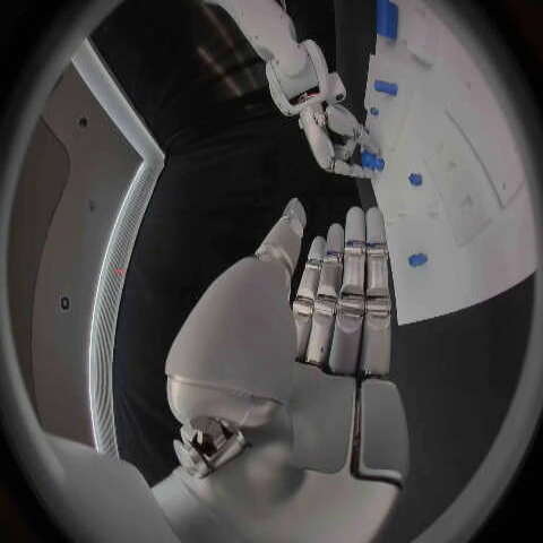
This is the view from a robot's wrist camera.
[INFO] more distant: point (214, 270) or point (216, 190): Point (216, 190).
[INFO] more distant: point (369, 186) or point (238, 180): Point (238, 180).
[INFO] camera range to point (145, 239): 959 mm.
